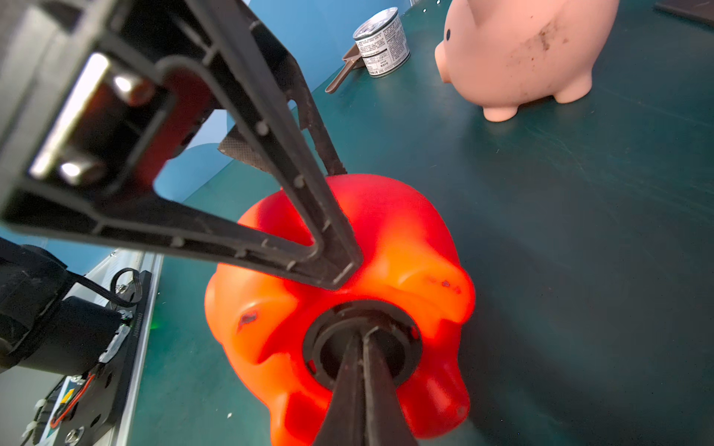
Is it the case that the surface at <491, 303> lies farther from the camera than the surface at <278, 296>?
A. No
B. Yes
B
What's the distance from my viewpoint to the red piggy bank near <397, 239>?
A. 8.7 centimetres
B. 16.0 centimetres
A
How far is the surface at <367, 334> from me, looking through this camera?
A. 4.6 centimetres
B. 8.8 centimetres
B
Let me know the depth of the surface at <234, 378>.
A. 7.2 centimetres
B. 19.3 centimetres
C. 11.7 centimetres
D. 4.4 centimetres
B
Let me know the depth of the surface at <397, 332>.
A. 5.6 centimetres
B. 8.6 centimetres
B
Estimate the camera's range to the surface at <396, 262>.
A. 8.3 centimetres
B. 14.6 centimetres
A
